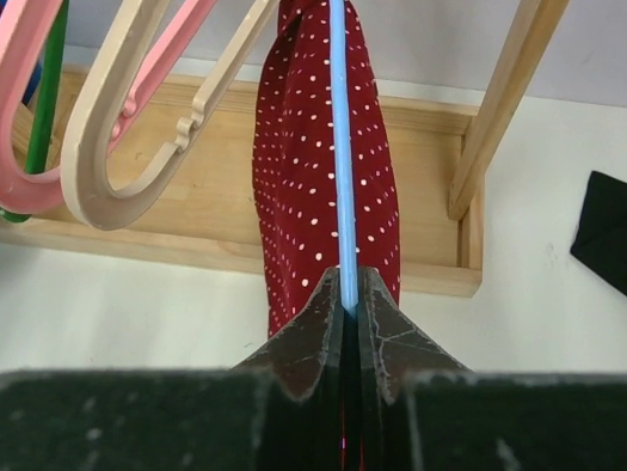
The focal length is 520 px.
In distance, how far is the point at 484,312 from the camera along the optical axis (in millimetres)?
572

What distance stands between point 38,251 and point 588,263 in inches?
25.52

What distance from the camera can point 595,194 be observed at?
0.62 meters

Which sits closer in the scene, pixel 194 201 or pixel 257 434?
pixel 257 434

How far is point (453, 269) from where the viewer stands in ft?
1.78

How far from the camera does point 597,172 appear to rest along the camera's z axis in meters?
0.63

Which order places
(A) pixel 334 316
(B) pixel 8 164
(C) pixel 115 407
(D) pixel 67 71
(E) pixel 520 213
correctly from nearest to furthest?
1. (C) pixel 115 407
2. (A) pixel 334 316
3. (B) pixel 8 164
4. (E) pixel 520 213
5. (D) pixel 67 71

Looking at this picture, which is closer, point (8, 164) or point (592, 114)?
point (8, 164)

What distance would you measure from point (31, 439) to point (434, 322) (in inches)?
22.25

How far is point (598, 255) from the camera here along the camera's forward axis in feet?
1.89

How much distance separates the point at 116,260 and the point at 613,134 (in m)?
0.66

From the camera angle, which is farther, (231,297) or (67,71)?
(67,71)

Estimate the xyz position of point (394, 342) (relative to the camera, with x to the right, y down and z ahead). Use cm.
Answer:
(1.4, 1.9, 9.0)

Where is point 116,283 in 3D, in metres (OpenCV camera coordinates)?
(-0.224, 0.055, 0.614)

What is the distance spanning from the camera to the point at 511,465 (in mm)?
30

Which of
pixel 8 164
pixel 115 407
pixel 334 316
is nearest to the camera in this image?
pixel 115 407

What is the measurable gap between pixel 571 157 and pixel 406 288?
11.55 inches

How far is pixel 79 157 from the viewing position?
0.17m

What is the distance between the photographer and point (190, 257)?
0.59 m

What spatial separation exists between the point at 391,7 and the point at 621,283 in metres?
0.42

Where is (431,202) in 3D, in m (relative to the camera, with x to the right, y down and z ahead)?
(0.147, -0.041, 0.628)

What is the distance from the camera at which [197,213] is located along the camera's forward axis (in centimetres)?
64.0

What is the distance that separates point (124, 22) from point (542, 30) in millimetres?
264
